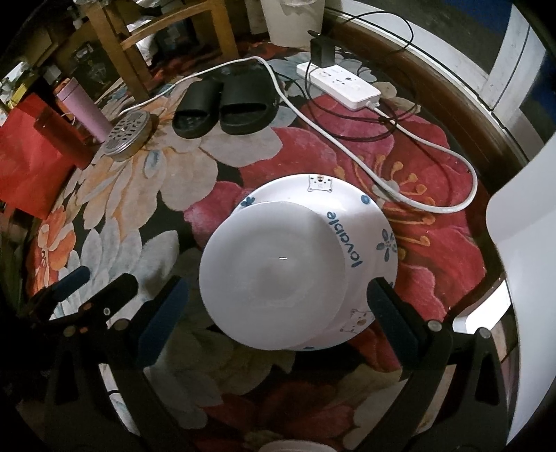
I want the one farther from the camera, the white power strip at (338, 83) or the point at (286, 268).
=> the white power strip at (338, 83)
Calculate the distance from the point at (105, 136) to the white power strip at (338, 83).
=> 60 cm
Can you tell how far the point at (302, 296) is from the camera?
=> 16 cm
